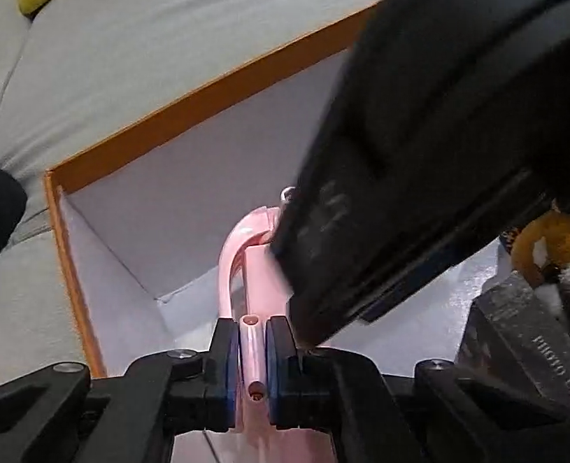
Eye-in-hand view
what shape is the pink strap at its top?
curved, like an arch
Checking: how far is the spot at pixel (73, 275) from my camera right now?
164 mm
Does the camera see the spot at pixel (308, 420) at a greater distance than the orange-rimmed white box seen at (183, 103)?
No
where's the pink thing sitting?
It's inside the open white box, by the gripper's fingertips.
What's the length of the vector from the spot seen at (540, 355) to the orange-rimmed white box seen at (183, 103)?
163 mm
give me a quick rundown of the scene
A black gripper is reaching into an open white box with an orange-brown rim, with a glossy pink item between its tips. A speckled dark grey boxy object and something brown and fuzzy are at the right. The box is on a grey fabric surface, and a bit of something yellow shows in the top left corner.
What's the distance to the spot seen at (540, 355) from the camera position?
156 mm
